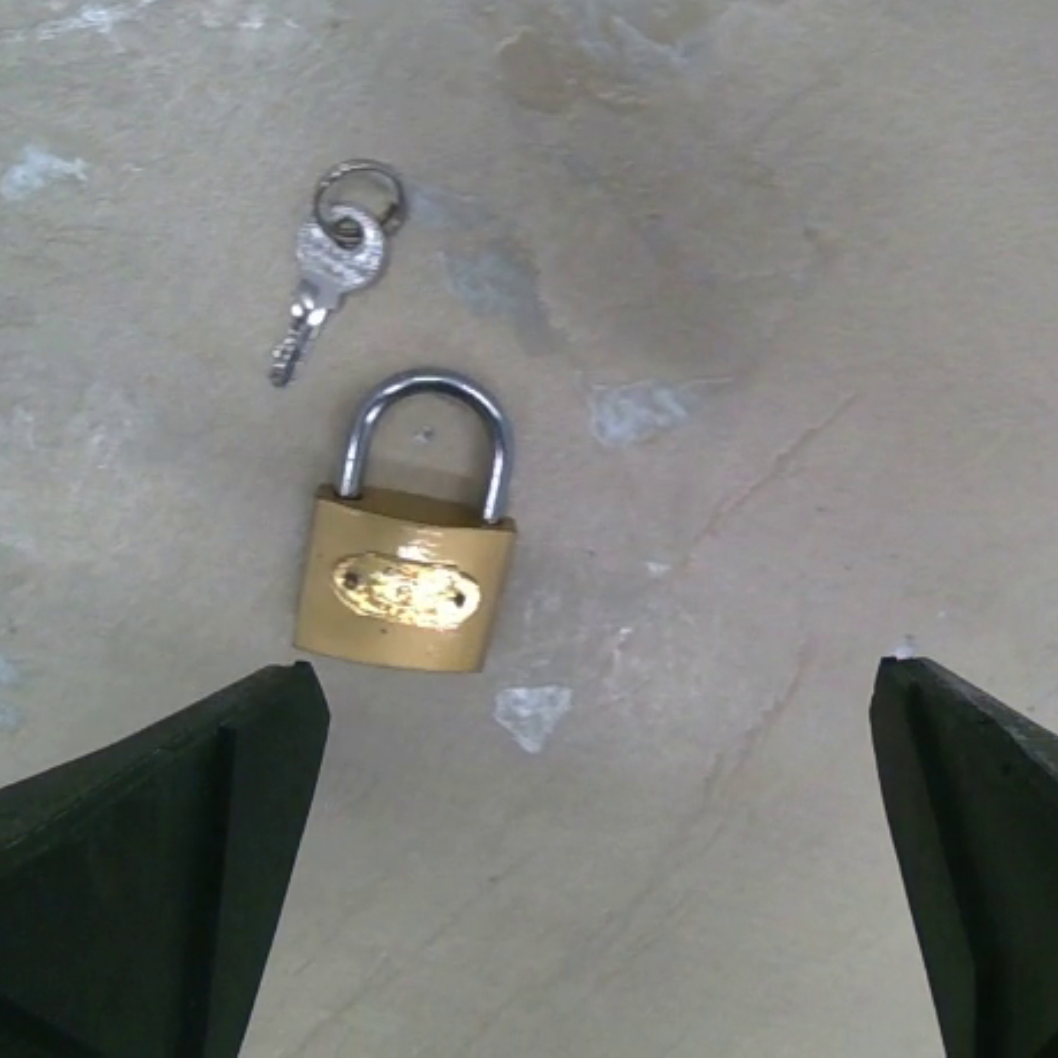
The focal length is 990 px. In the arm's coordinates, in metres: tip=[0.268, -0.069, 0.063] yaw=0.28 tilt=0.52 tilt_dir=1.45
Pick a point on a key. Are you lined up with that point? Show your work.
Key: at (342, 263)
Going straight down, the gripper lands at: (552, 542)
Error right in the image: about -0.036 m
Error up in the image: about 0.055 m
Image right, in the arm's axes = (cos(yaw), sin(yaw)) = (cos(0.28), sin(0.28)) = (0.961, 0.276)
Image up, in the arm's axes = (-sin(yaw), cos(yaw)) = (-0.276, 0.961)
Move = error right * image right + error up * image up = -0.036 * (0.961, 0.276) + 0.055 * (-0.276, 0.961) = (-0.050, 0.043) m
Goal = tip + move = (0.268, -0.069) + (-0.050, 0.043) = (0.218, -0.026) m
Length of the move = sqrt((-0.050)^2 + 0.043^2) = 0.066 m
Lined up (within 0.02 m)? 0.066 >= 0.02, so no
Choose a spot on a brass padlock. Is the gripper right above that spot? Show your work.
Brass padlock: at (411, 552)
Going straight down, the gripper lands at: (552, 542)
Error right in the image: about -0.028 m
Error up in the image: about 0.005 m
Image right, in the arm's axes = (cos(yaw), sin(yaw)) = (cos(0.28), sin(0.28)) = (0.961, 0.276)
Image up, in the arm's axes = (-sin(yaw), cos(yaw)) = (-0.276, 0.961)
Move = error right * image right + error up * image up = -0.028 * (0.961, 0.276) + 0.005 * (-0.276, 0.961) = (-0.028, -0.003) m
Goal = tip + move = (0.268, -0.069) + (-0.028, -0.003) = (0.240, -0.072) m
Length of the move = sqrt((-0.028)^2 + (-0.003)^2) = 0.028 m
Lined up (within 0.02 m)? 0.028 >= 0.02, so no
